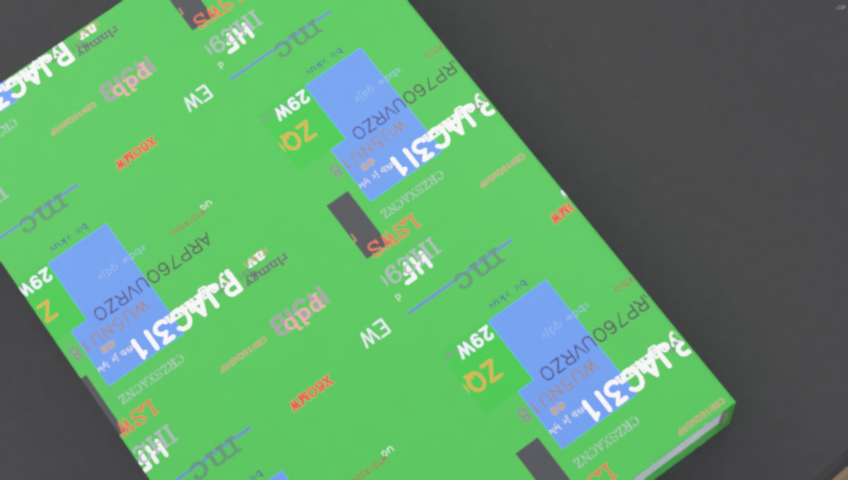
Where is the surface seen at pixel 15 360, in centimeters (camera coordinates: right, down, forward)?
(-13.3, 3.9, 61.3)

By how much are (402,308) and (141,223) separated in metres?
0.088

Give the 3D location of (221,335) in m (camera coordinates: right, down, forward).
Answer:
(-0.063, 0.029, 0.580)

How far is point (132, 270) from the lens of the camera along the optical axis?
0.589 meters

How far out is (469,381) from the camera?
569mm

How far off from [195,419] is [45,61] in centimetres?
13.3

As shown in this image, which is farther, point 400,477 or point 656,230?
point 656,230

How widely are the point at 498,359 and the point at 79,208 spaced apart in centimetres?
14.3

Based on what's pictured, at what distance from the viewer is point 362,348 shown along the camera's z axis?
0.575m

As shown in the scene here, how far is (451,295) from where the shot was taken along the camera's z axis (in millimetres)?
578

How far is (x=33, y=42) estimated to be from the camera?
2.135 feet

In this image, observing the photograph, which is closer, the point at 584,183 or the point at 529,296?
the point at 529,296

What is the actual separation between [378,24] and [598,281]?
11.3cm

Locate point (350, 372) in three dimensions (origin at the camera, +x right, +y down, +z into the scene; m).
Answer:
(-0.022, 0.040, 0.573)

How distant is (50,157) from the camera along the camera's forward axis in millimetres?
604

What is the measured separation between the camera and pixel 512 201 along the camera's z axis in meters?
0.587

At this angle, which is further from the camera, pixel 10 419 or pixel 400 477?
pixel 10 419

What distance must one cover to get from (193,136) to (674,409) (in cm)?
17.6

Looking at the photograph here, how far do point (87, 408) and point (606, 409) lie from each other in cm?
16.9

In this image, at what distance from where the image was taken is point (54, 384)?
2.000ft

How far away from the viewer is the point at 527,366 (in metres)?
0.569
